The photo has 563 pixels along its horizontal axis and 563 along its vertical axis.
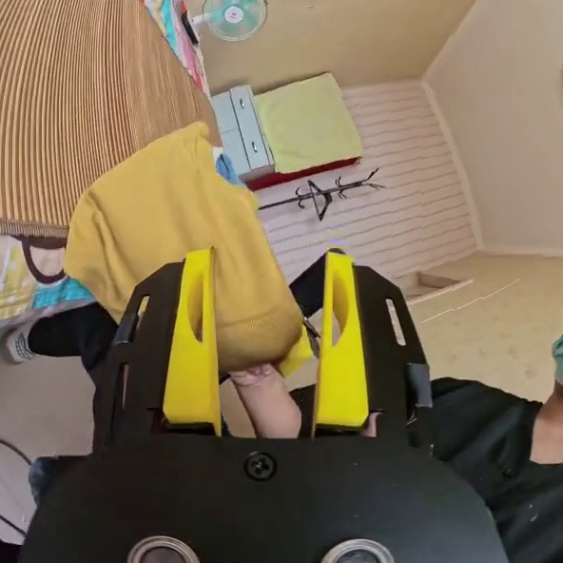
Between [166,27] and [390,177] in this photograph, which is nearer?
[166,27]

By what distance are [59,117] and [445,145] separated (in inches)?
158.99

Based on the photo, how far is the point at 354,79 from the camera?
2.636m

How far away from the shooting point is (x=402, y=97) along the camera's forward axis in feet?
9.361

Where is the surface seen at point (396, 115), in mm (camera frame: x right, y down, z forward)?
(1522, -2123, 2898)

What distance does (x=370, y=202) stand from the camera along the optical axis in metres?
3.058

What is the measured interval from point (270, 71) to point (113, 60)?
2445 millimetres

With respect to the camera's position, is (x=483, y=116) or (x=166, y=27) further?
(x=483, y=116)

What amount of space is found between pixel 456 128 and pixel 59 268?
4.015 metres

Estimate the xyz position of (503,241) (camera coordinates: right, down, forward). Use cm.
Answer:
(273.0, -43.2, 261.8)

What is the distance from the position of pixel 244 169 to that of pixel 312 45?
1428mm

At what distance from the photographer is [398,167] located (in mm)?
2999

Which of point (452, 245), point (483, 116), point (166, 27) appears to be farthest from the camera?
point (452, 245)

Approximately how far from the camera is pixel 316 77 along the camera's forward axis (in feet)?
7.939

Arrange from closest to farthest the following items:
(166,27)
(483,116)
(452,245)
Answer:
(166,27), (483,116), (452,245)

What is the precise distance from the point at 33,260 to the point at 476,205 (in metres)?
4.035

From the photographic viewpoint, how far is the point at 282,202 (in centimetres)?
293.8

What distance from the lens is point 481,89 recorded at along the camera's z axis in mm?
1978

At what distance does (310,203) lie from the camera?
2.969m

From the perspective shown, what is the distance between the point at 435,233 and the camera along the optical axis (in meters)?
3.115

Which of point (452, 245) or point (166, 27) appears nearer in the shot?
point (166, 27)

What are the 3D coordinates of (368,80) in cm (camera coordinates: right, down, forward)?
(113.5, -251.1, 270.0)

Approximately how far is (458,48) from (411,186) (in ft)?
6.115
